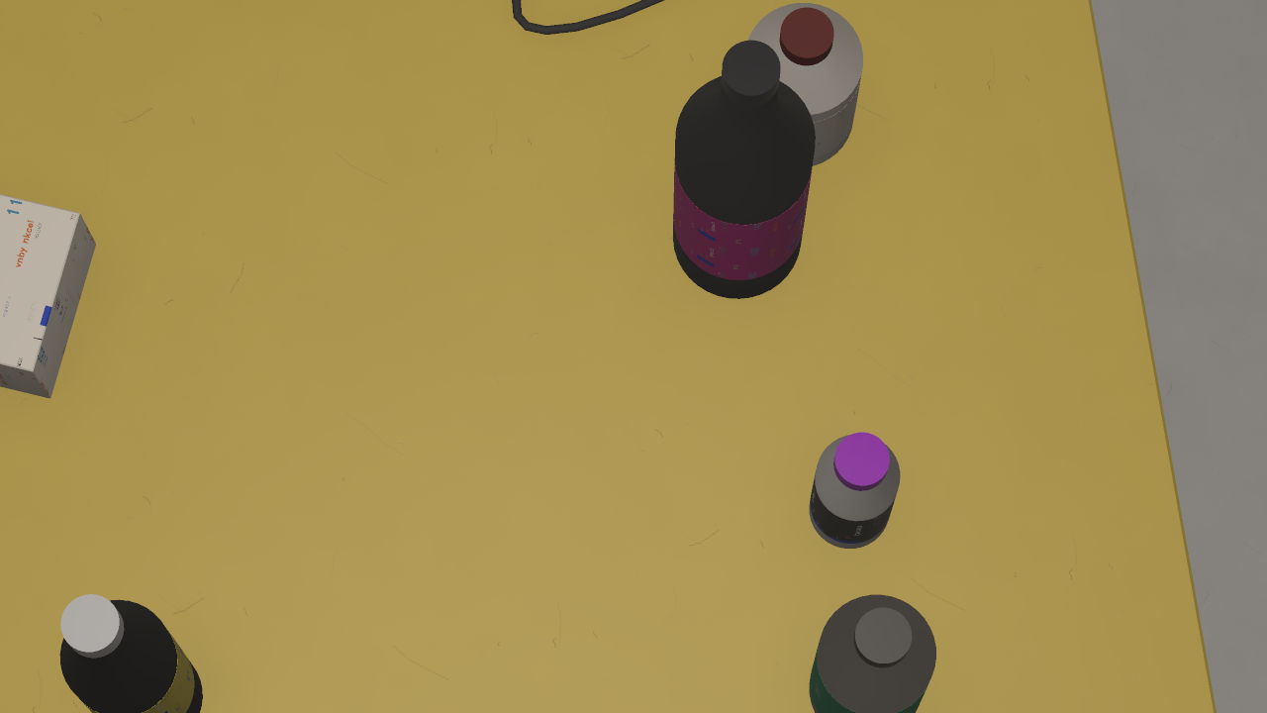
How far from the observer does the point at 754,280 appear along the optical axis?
6.840ft

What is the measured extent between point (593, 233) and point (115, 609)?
0.429m

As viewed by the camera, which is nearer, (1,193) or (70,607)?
(70,607)

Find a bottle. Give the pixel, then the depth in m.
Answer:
[125, 660], 1.880 m

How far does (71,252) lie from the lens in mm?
2069

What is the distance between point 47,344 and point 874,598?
1.640 feet

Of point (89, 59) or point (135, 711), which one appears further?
point (89, 59)

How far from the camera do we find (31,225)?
6.773ft

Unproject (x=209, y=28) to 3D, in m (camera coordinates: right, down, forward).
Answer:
(-0.255, -0.197, 2.163)

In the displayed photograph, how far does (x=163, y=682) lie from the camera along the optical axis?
192.3 centimetres

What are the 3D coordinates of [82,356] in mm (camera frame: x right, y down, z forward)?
(-323, 0, 2111)

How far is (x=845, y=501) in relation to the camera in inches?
78.14

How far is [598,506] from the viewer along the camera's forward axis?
2087 mm

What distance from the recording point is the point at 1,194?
6.791 ft

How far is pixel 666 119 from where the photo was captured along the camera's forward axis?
214.7cm

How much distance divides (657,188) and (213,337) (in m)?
0.277

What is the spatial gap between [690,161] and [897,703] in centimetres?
31.2
